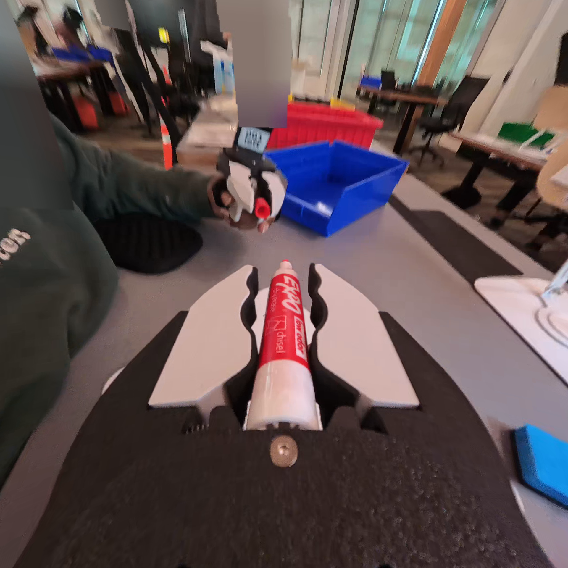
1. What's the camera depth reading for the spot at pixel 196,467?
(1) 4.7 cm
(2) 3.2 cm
(1) 4.7 cm
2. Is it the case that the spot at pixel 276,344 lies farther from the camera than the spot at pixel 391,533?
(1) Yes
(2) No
(1) Yes
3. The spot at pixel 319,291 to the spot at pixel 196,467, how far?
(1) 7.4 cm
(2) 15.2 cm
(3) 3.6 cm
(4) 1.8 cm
(1) 7.4 cm
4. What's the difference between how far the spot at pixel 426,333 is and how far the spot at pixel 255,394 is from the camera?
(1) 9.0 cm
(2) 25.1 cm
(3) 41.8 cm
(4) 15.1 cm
(2) 25.1 cm
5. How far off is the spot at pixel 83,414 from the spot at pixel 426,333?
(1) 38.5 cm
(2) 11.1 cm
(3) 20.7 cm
(1) 38.5 cm
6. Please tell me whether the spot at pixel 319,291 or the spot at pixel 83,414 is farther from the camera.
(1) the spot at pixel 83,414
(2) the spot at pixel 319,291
(1) the spot at pixel 83,414
